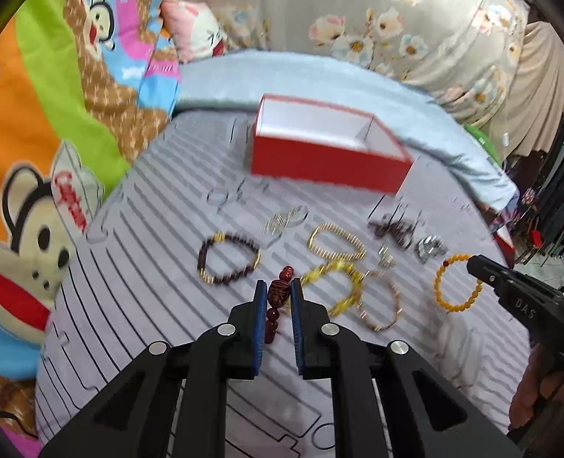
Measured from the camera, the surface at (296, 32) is 83.3 centimeters away.
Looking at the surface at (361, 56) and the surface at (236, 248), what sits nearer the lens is the surface at (236, 248).
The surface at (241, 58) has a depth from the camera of 79.5 centimeters.
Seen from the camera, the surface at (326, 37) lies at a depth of 84.0 centimeters.
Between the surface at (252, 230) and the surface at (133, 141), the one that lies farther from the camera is the surface at (133, 141).
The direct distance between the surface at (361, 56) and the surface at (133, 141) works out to 118.8 centimeters.
